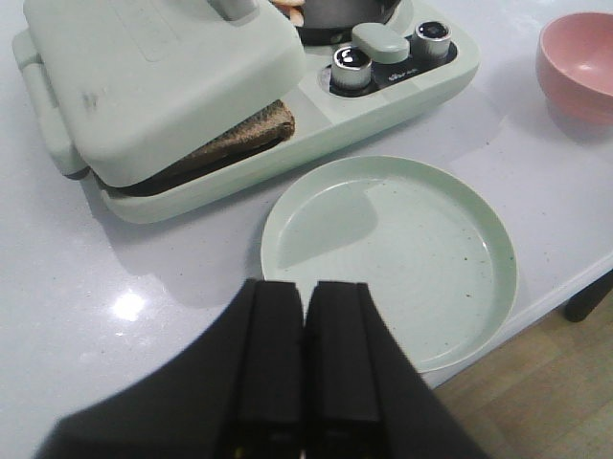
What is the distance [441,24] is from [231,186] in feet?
0.78

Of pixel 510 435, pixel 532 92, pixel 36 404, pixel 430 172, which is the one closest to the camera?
pixel 36 404

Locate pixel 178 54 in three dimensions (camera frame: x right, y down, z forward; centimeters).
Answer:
(-8.7, -10.3, 31.8)

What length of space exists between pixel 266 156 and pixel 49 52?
7.20 inches

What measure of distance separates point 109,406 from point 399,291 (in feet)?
0.97

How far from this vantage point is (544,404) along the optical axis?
105.8 centimetres

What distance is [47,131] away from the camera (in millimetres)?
324

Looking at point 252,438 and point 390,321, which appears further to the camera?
point 390,321

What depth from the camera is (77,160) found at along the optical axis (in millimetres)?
317

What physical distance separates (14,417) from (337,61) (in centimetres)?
33.8

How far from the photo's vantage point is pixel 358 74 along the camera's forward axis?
38.3 cm

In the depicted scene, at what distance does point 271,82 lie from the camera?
0.31 m

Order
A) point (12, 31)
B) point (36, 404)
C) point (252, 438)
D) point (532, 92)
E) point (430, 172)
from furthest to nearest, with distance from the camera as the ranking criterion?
point (12, 31), point (532, 92), point (430, 172), point (36, 404), point (252, 438)

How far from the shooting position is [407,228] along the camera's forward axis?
1.236ft

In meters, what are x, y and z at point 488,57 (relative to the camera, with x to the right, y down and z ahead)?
(0.198, -0.165, 0.519)

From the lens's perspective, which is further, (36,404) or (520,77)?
(520,77)

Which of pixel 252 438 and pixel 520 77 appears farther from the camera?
pixel 520 77

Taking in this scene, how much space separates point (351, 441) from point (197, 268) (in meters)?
0.30

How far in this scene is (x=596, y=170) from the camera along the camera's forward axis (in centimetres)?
42.2

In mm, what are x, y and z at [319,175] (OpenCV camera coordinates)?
(10, -27, 392)

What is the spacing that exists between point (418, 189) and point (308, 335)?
0.32 m

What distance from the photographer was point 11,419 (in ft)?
0.97

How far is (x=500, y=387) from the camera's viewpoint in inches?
42.42
